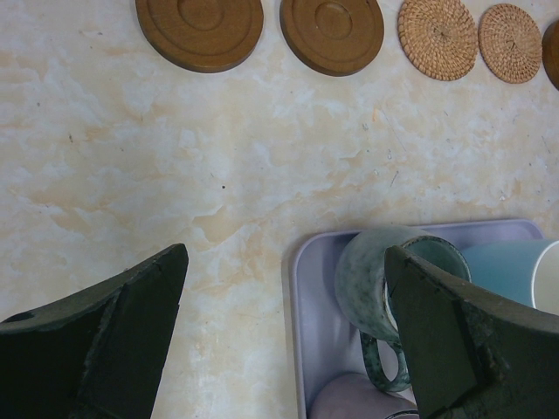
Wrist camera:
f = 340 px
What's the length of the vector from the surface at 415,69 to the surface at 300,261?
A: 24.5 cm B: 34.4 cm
A
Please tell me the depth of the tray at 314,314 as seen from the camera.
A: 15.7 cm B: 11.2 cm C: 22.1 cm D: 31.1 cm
D
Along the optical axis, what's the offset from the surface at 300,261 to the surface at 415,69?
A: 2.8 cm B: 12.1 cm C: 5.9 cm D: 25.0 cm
C
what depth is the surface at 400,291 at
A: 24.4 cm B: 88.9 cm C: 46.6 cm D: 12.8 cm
D
